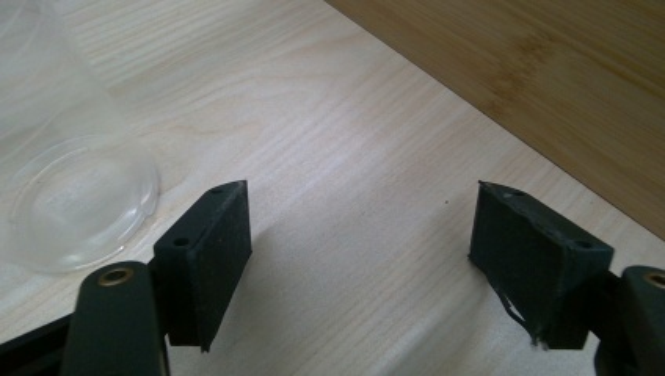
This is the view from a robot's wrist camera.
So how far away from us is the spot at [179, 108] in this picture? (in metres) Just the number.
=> 0.134
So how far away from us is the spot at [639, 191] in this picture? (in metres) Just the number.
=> 0.103
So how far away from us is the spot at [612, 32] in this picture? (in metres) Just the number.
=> 0.085
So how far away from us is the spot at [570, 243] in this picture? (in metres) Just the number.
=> 0.064
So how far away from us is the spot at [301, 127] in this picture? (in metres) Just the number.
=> 0.129
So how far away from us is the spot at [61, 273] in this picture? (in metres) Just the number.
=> 0.103
